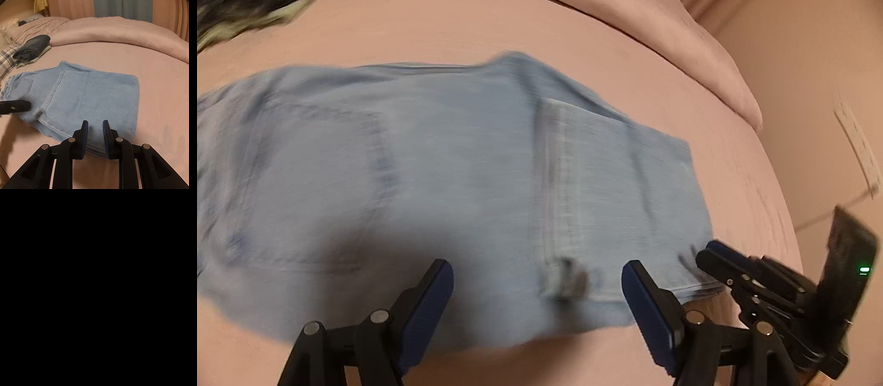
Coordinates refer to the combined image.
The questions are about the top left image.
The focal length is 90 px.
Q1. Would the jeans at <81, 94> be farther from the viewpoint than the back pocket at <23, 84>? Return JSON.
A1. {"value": false}

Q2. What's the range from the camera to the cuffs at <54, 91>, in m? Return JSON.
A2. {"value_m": 0.212}

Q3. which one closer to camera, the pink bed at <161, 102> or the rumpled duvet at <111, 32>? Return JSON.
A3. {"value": "pink bed"}

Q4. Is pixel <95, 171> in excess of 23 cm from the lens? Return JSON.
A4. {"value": false}

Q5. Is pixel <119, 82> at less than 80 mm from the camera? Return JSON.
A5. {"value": false}

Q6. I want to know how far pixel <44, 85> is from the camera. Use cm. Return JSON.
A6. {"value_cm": 23.6}

